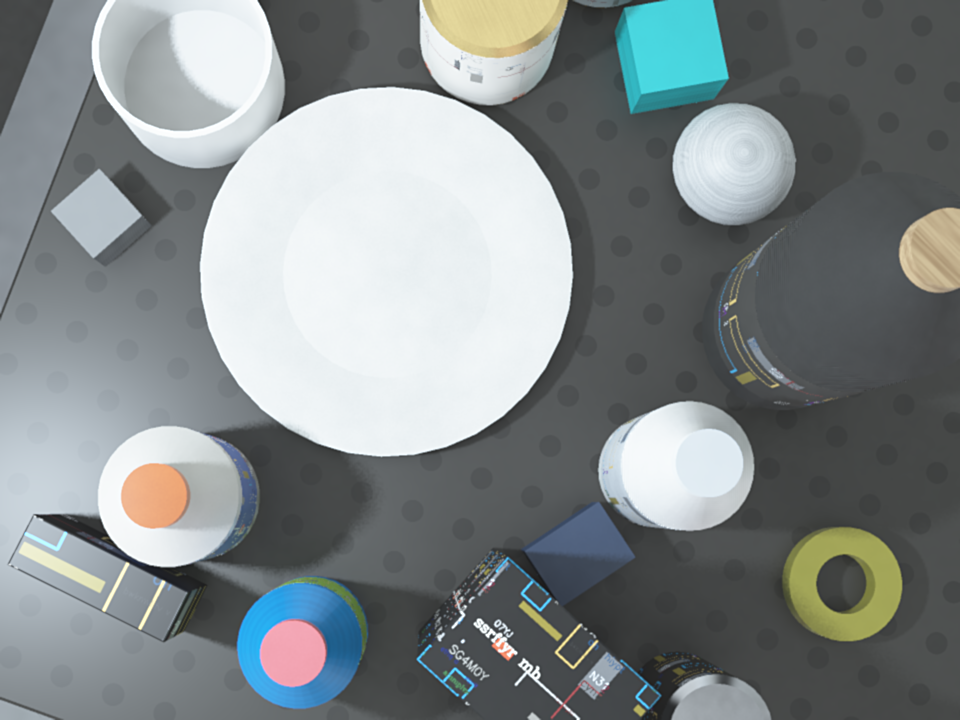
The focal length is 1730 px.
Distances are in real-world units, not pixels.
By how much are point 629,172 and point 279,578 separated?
0.966 feet

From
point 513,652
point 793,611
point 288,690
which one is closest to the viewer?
point 513,652

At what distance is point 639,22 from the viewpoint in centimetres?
92.2

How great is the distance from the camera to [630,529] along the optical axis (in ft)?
3.105

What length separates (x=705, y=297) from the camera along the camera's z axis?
958 millimetres

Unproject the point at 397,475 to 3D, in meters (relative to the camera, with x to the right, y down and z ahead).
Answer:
(-0.045, 0.063, 0.945)

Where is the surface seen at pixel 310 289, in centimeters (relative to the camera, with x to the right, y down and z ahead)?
(-9.3, -3.9, 94.8)

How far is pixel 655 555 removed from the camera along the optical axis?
94.6cm

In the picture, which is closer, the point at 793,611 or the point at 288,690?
the point at 288,690

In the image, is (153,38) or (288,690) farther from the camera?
(153,38)

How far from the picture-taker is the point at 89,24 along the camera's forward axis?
1803mm

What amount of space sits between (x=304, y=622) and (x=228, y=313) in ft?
0.668

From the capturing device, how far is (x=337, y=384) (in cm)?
94.0

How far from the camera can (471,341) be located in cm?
94.7

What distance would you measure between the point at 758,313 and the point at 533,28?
184 mm

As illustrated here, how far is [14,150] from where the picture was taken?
5.872 feet

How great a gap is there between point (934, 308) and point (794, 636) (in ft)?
1.035
